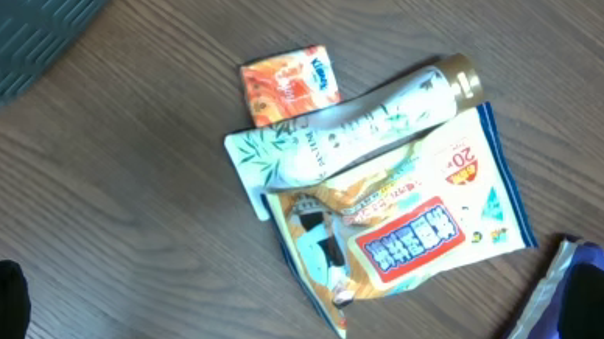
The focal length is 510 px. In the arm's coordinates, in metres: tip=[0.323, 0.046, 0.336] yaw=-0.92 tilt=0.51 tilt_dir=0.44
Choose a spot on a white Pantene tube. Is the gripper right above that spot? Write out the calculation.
White Pantene tube: at (287, 153)
Going straight down, the gripper lands at: (240, 168)
Error right in the image ≈ 0.037 m
Error up in the image ≈ 0.014 m
Image right, in the arm's axes = (cos(yaw), sin(yaw)) = (cos(-0.92), sin(-0.92)) = (0.606, -0.796)
Image up, in the arm's axes = (-sin(yaw), cos(yaw)) = (0.796, 0.606)
Move = error right × image right + error up × image up = 0.037 × (0.606, -0.796) + 0.014 × (0.796, 0.606) = (0.034, -0.021) m
Goal = tip + move = (0.323, 0.046) + (0.034, -0.021) = (0.357, 0.025) m
Length of the move = √(0.034² + (-0.021)²) = 0.040 m
Lined up (within 0.02 m)? 0.040 ≥ 0.02, so no
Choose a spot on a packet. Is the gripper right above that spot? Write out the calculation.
Packet: at (417, 213)
Going straight down, the gripper lands at: (240, 168)
Error right in the image ≈ 0.147 m
Error up in the image ≈ -0.035 m
Image right, in the arm's axes = (cos(yaw), sin(yaw)) = (cos(-0.92), sin(-0.92)) = (0.606, -0.796)
Image up, in the arm's axes = (-sin(yaw), cos(yaw)) = (0.796, 0.606)
Move = error right × image right + error up × image up = 0.147 × (0.606, -0.796) + (-0.035) × (0.796, 0.606) = (0.061, -0.138) m
Goal = tip + move = (0.323, 0.046) + (0.061, -0.138) = (0.384, -0.092) m
Length of the move = √(0.061² + (-0.138)²) = 0.151 m
Lined up (within 0.02 m)? 0.151 ≥ 0.02, so no
